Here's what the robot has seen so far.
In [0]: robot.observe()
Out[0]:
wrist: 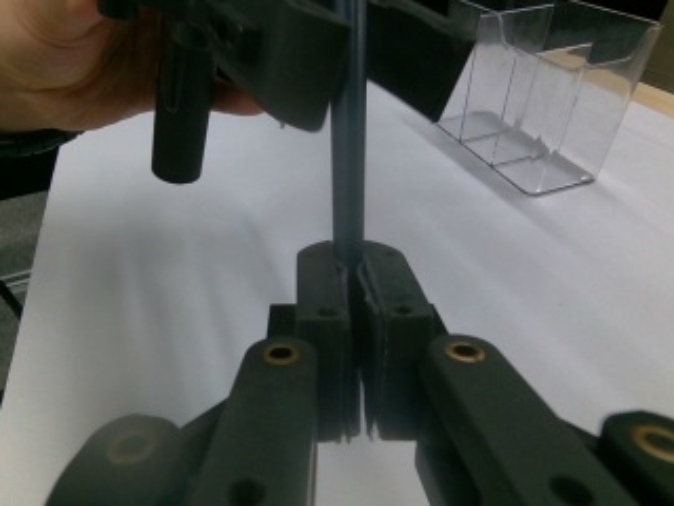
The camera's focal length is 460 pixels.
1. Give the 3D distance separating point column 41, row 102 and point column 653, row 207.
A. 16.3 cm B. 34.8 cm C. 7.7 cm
B.
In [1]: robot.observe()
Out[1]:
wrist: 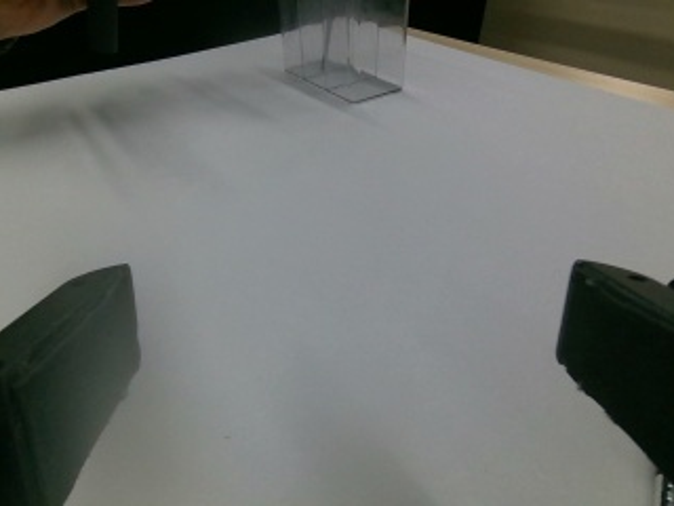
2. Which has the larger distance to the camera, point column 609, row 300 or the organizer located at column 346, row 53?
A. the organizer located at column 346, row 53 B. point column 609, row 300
A.
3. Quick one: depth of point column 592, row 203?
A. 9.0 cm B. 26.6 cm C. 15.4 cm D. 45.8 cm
B.
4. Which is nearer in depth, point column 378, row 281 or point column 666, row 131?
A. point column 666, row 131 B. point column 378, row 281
B.
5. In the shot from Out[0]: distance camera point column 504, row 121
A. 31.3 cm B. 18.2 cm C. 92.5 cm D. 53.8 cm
A.
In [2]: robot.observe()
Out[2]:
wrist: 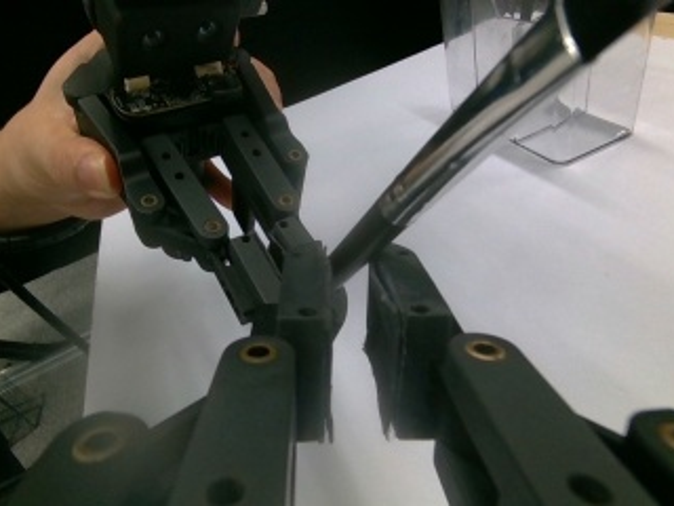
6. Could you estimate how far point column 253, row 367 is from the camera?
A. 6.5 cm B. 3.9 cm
A.
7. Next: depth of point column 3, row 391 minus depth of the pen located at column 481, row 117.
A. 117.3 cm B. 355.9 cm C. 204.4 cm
A.
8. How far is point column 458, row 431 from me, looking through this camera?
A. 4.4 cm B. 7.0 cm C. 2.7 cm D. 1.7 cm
B.
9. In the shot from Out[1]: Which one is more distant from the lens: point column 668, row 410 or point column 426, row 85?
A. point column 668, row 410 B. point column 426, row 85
B.
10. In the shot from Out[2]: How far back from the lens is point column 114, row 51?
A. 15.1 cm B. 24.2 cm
A.
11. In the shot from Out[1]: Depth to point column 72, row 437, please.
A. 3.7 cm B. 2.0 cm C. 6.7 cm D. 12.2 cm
C.
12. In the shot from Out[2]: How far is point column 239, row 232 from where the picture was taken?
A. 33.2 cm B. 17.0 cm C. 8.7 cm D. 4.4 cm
A.
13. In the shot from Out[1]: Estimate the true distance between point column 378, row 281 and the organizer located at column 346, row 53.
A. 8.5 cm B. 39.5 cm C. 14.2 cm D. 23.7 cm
D.
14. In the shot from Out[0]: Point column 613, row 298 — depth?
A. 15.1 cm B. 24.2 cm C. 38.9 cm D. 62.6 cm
B.
